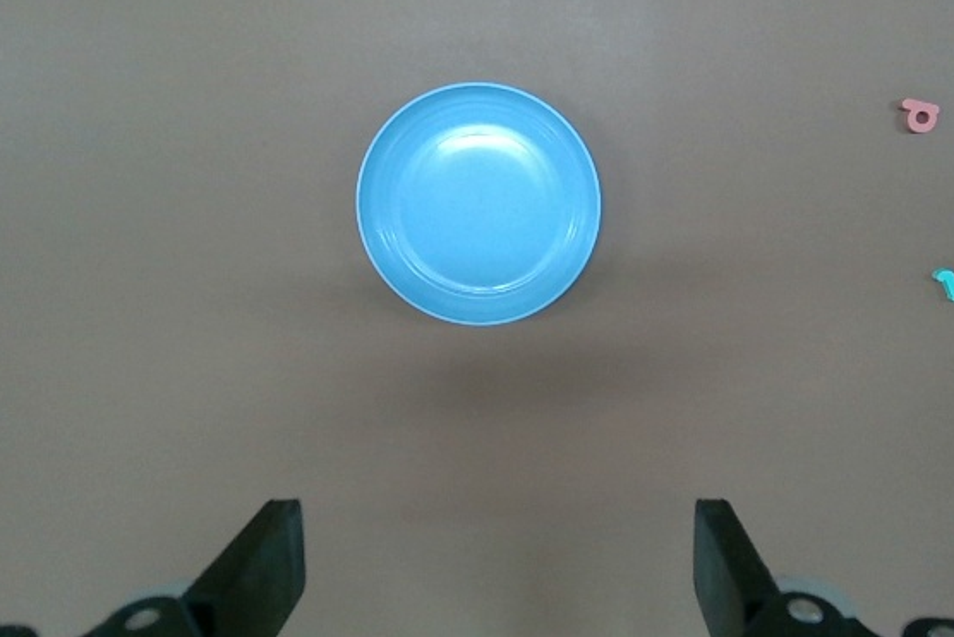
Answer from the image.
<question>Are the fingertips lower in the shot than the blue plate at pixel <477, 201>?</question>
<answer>Yes.</answer>
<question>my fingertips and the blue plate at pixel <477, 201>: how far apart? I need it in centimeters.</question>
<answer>Around 41.1 centimeters, I'd say.</answer>
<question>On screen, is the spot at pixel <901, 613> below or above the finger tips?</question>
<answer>The spot at pixel <901, 613> appears below the finger tips in the image.</answer>
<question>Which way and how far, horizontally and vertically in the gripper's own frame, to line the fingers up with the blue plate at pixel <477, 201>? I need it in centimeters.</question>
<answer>You'd move 4.4 centimeters to the left and 7.7 centimeters up.</answer>
